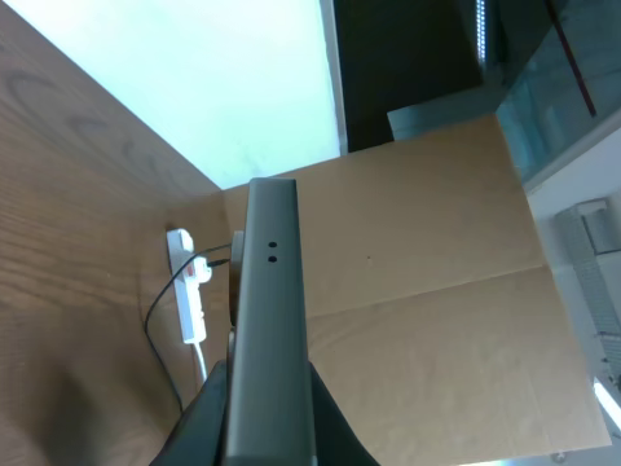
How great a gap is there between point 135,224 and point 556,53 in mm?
3393

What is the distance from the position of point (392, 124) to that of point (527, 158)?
2802mm

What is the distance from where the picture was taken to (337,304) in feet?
3.653

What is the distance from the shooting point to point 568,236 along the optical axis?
3.376 meters

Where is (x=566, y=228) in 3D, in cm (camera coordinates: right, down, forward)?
(195.0, -3.4, 337.2)

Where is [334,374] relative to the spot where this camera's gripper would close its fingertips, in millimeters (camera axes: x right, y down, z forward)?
(68, 327, 982)

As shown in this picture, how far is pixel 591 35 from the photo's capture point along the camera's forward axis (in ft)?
9.541

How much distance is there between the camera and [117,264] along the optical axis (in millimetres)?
567

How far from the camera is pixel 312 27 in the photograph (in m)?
0.653

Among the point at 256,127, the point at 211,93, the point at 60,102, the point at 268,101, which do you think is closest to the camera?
the point at 60,102

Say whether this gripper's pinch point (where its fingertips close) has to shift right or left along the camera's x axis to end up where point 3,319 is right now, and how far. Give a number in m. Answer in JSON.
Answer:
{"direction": "left", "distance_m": 0.268}

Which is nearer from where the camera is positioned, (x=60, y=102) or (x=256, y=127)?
(x=60, y=102)

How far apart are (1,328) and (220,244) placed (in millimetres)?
766

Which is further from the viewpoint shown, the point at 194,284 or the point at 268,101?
the point at 268,101

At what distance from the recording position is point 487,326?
1.054 m

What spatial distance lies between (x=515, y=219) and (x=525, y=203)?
0.155 feet

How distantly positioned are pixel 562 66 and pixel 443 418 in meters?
2.972

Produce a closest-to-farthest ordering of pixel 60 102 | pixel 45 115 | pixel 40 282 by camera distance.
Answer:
pixel 40 282 → pixel 45 115 → pixel 60 102

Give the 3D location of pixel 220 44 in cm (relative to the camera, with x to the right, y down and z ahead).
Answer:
(-13.8, -28.7, 63.0)

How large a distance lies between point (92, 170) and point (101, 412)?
12.46 inches

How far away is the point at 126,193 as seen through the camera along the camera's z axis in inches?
25.46

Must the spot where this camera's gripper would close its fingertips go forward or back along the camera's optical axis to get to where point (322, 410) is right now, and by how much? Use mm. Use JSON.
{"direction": "back", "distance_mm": 25}

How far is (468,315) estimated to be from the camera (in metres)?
1.065

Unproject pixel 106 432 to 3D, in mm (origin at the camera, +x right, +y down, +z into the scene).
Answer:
(-234, 229, 461)

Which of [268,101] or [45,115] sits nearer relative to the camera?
[45,115]

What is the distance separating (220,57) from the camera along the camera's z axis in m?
0.660

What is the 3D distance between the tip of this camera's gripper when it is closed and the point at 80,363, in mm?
442
